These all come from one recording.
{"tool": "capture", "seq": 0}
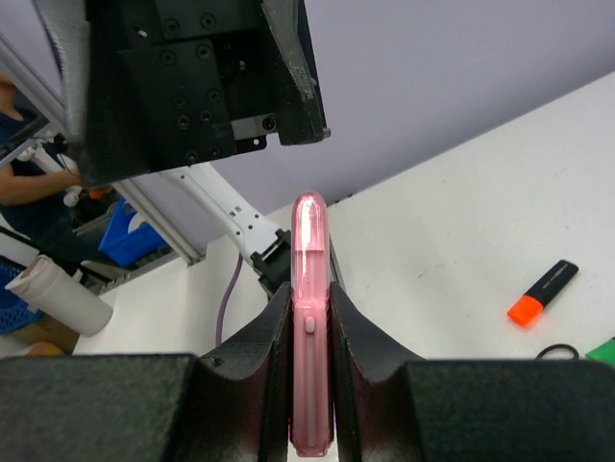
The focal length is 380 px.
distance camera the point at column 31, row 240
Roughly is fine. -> 143 centimetres
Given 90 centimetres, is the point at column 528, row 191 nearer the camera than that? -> Yes
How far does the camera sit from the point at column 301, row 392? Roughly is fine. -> 11 centimetres
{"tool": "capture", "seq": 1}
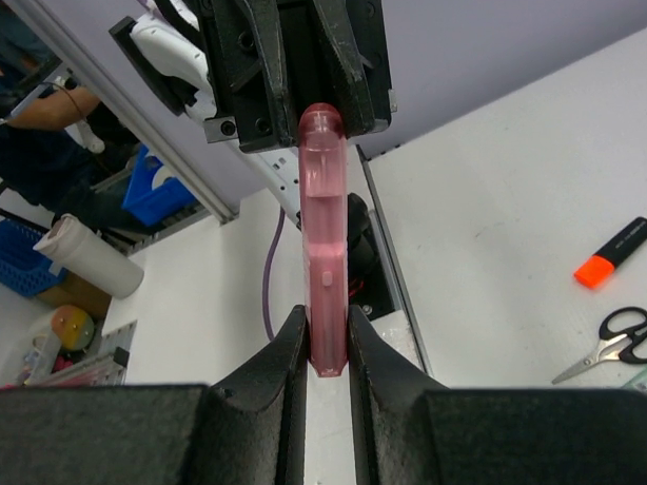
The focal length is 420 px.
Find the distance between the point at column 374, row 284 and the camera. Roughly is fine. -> 58 centimetres
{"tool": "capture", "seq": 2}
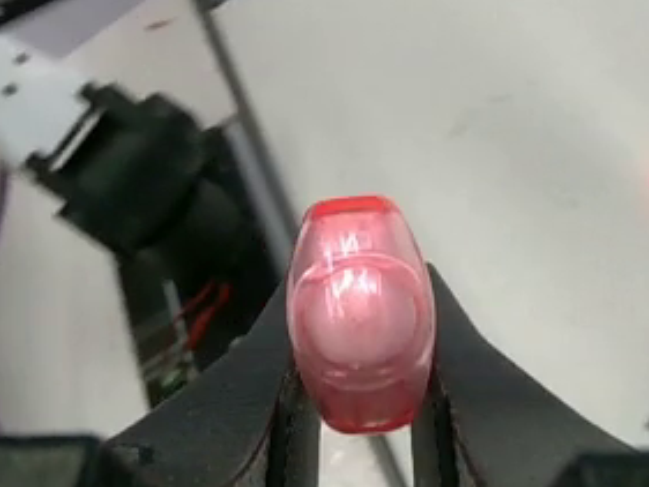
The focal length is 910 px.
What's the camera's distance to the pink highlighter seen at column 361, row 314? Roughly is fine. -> 11 centimetres
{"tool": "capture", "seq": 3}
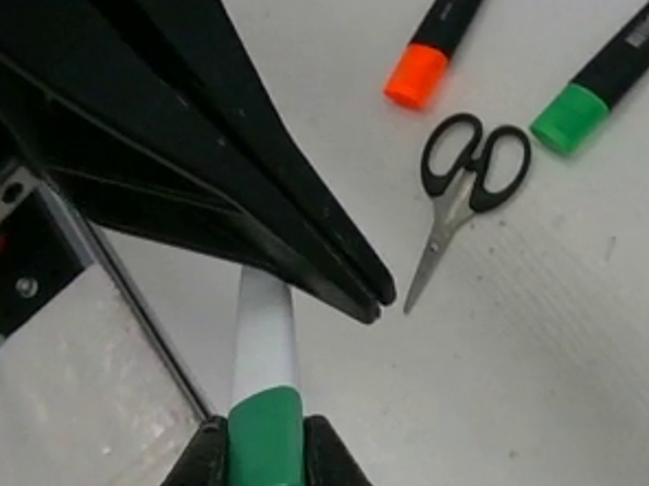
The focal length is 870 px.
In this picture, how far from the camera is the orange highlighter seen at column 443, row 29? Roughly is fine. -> 51 centimetres
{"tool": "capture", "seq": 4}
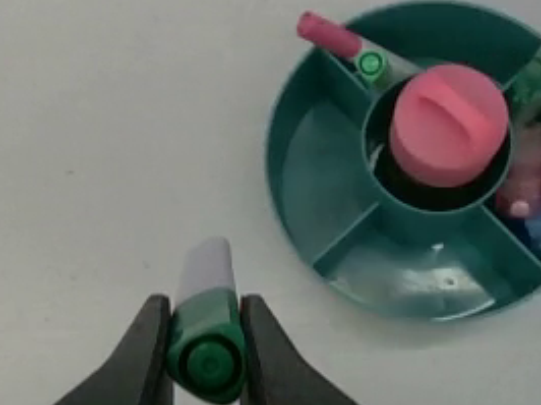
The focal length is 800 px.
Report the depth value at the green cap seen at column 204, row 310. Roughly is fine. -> 13 centimetres
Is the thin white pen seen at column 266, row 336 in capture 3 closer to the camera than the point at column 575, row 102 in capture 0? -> Yes
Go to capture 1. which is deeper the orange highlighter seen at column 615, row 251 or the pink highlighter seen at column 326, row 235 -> The orange highlighter
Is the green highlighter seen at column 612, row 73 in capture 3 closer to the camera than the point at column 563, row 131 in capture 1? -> Yes
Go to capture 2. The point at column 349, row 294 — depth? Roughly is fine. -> 11 centimetres
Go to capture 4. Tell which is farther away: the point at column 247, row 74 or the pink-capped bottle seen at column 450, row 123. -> The point at column 247, row 74
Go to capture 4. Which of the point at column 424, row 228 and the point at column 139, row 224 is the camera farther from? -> The point at column 139, row 224
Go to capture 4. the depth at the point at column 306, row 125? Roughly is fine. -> 43 centimetres
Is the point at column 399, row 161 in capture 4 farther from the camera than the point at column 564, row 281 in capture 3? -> No
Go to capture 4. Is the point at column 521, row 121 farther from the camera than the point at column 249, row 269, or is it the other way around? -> The point at column 249, row 269
